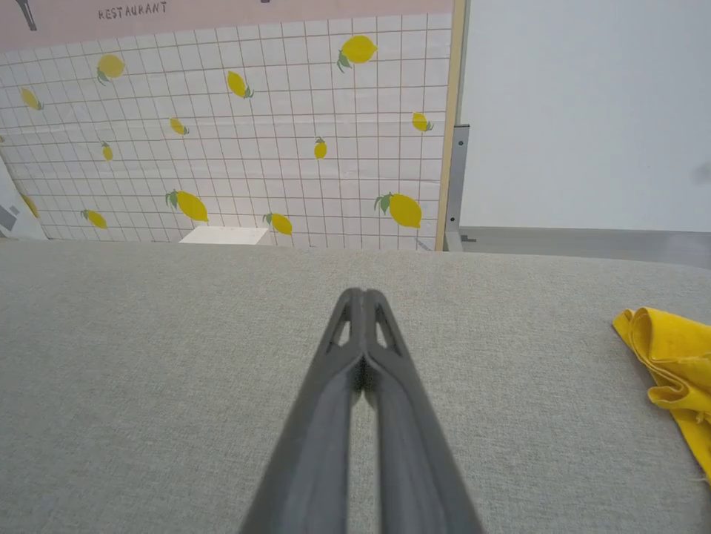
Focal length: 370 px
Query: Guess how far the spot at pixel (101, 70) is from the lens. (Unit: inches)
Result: Depth: 33.9 inches.
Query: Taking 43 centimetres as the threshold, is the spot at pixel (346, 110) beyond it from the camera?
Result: Yes.
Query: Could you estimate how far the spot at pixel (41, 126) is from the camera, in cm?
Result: Depth: 96.8 centimetres.
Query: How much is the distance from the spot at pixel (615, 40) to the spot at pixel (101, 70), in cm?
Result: 122.8 centimetres
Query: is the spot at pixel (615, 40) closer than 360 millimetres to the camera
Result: No.
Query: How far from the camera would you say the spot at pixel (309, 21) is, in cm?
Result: 74.8 centimetres, roughly.
